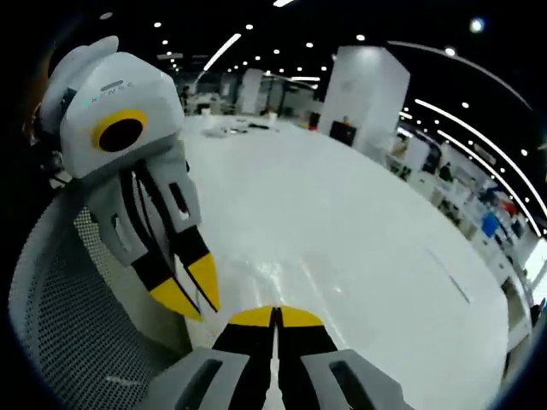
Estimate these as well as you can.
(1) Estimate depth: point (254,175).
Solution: 0.472 meters
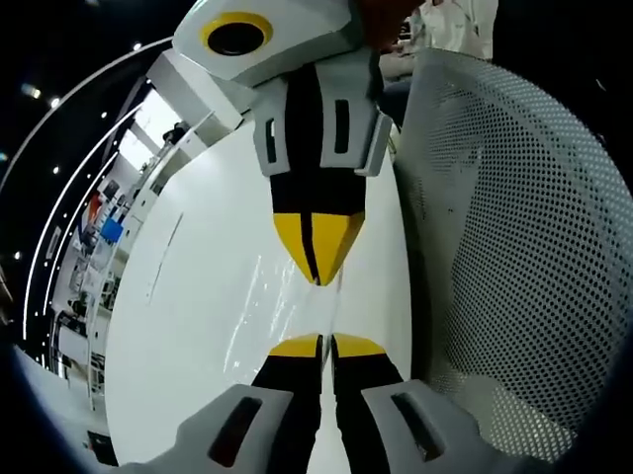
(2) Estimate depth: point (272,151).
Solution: 0.123 meters
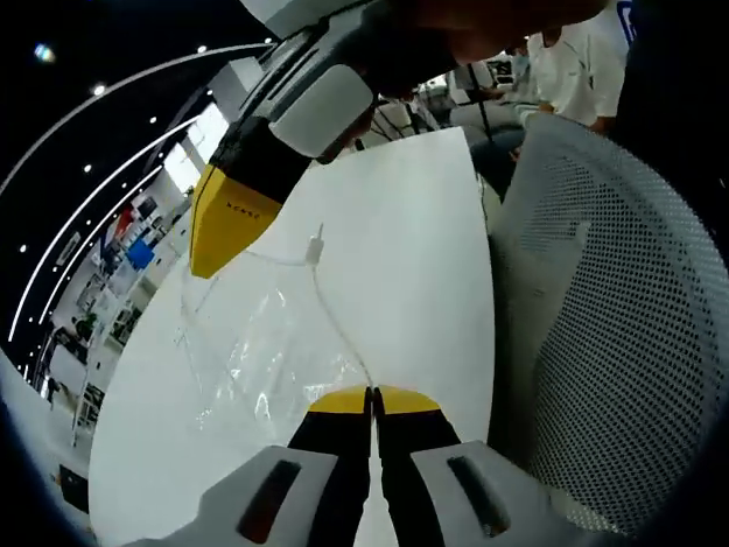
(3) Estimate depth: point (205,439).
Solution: 0.228 meters
